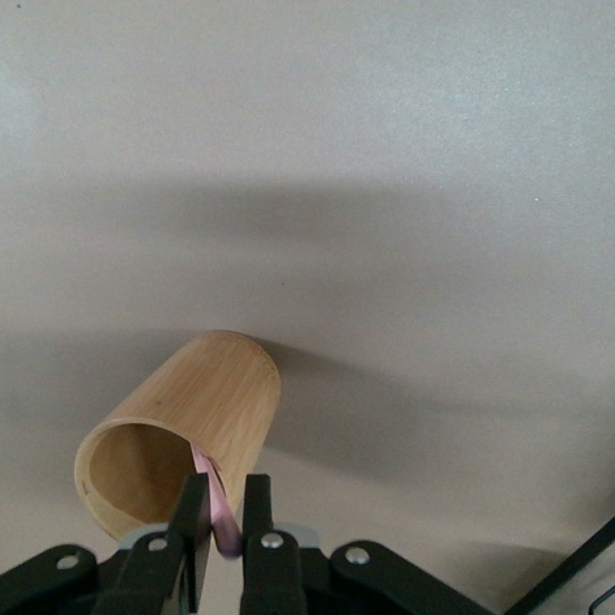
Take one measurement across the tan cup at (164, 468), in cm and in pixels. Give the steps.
Physical size ≈ 14.1 cm
Opposite edges: (102, 527), (274, 365)
Size in the image = sqrt((274 - 102)^2 + (527 - 365)^2) = 236 px
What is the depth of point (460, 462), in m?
0.335
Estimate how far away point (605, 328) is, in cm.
28.9
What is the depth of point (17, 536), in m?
0.456
